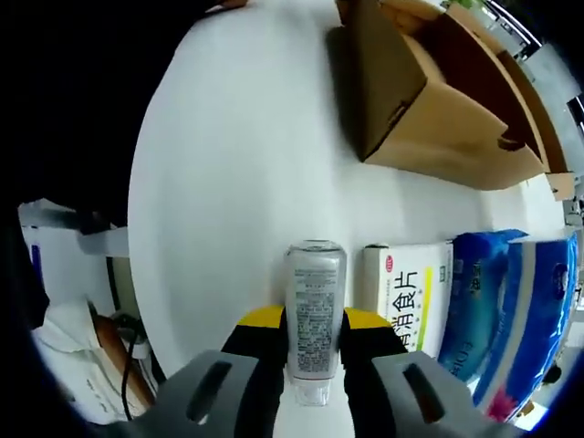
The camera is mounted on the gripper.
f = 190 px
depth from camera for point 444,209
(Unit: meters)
Depth: 0.139 m.
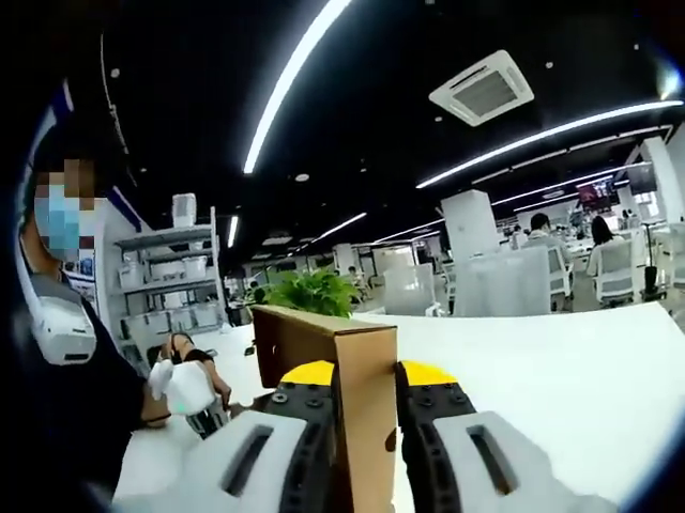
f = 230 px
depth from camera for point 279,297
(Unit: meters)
Depth: 0.744 m.
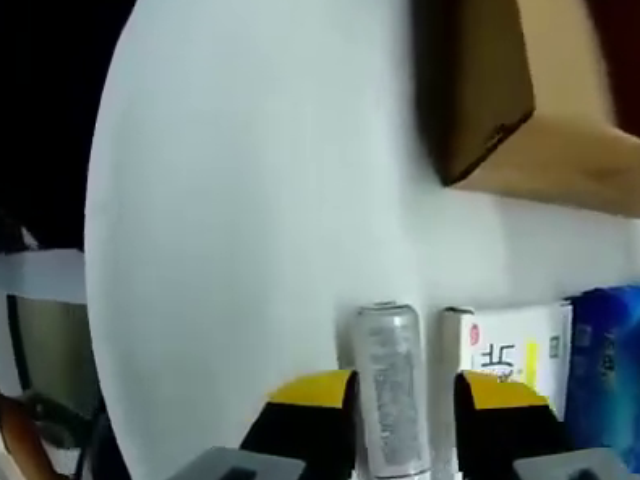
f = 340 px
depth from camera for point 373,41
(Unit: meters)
Depth: 0.154 m.
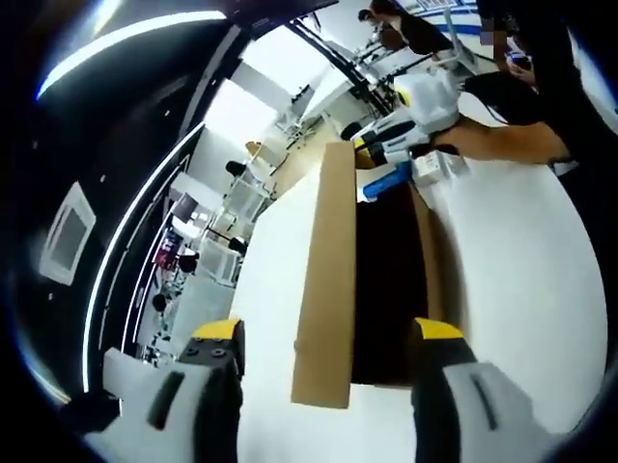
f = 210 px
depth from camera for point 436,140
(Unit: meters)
Depth: 0.219 m.
